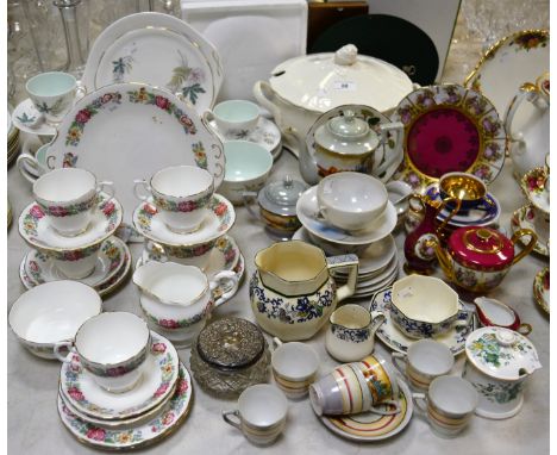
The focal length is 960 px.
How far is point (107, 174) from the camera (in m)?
1.361
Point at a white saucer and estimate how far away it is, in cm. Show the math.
Location: (129, 399)
Edges: (64, 398), (177, 371)
Size in the image = sqrt((177 - 64)**2 + (398 - 371)**2) = 116 px
True size ~ 13.5 cm
Depth = focal length * true size / size in the image = 960 * 13.5 / 116 = 111.7 cm
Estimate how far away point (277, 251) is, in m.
1.250
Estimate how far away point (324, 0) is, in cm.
165.5
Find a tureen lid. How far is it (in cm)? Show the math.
Location: (339, 81)
Edges: (270, 79), (411, 83)
Size in the image = sqrt((411 - 270)**2 + (83 - 79)**2) = 141 px
True size ~ 21.8 cm
Depth = focal length * true size / size in the image = 960 * 21.8 / 141 = 148.4 cm
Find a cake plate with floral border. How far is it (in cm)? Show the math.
Location: (133, 138)
Edges: (57, 133), (221, 143)
Size in the image = sqrt((221 - 57)**2 + (143 - 133)**2) = 164 px
True size ~ 22.8 cm
Depth = focal length * true size / size in the image = 960 * 22.8 / 164 = 133.5 cm
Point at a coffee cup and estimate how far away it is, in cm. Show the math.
Location: (111, 349)
Edges: (55, 347), (148, 350)
Size in the image = sqrt((148 - 55)**2 + (350 - 347)**2) = 93 px
True size ~ 11.0 cm
Depth = focal length * true size / size in the image = 960 * 11.0 / 93 = 113.5 cm
